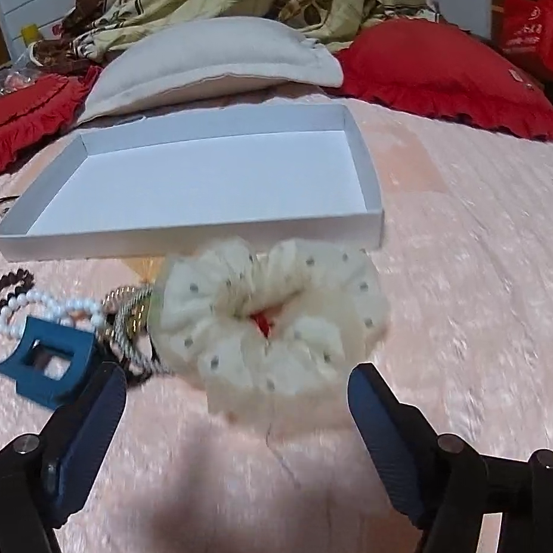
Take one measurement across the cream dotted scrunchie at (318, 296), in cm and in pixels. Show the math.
True size ≈ 9.5 cm
Edge pixels: (258, 425), (274, 247)
Size in pixels = √((274 - 258)² + (425 - 247)²) = 179 px
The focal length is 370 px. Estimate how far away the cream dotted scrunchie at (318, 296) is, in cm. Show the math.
Distance from the camera = focal length × true size / size in pixels = 370 × 9.5 / 179 = 19.6 cm
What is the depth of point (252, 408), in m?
0.154
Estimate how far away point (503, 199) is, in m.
0.261
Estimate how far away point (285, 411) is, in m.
0.154
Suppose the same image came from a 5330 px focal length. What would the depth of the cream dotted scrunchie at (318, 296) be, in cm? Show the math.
Distance from the camera = focal length × true size / size in pixels = 5330 × 9.5 / 179 = 282.9 cm
